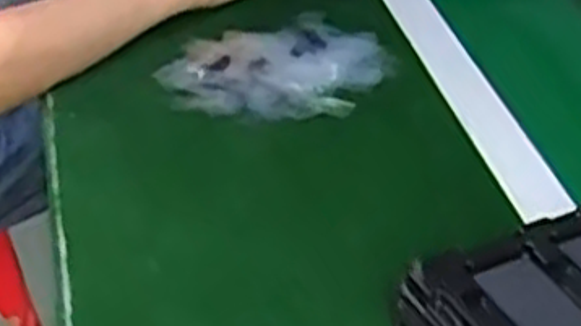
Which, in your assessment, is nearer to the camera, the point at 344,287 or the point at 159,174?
the point at 344,287

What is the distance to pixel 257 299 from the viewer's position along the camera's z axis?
0.607 m

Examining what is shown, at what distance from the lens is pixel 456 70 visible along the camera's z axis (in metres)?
0.819

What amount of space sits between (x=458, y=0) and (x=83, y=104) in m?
0.395

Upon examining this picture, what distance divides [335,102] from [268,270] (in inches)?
8.53

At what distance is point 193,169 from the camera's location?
0.711m

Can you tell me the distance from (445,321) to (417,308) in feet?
0.108

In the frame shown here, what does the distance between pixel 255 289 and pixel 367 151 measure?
165 mm

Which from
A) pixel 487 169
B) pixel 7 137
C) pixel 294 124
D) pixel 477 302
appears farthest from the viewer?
pixel 7 137

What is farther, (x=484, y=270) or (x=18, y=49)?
(x=18, y=49)

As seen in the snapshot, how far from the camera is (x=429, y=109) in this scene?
0.757 m

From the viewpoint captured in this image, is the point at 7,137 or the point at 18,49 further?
the point at 7,137

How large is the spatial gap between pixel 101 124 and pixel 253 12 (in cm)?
20.8

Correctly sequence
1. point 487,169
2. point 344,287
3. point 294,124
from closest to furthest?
point 344,287 < point 487,169 < point 294,124

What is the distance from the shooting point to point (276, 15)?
90.5 centimetres

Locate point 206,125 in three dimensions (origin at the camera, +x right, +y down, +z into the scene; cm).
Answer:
(-6.2, -2.7, 77.1)

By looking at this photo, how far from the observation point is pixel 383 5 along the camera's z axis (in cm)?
91.4

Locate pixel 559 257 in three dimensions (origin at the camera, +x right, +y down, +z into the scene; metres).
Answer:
(0.151, 0.053, 0.584)

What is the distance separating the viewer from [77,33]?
82.3cm

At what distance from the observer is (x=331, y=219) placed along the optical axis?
25.99 inches

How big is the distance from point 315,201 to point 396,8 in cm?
28.8

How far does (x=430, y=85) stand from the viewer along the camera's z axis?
31.28 inches

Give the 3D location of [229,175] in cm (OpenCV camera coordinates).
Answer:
(-4.1, 0.9, 69.7)
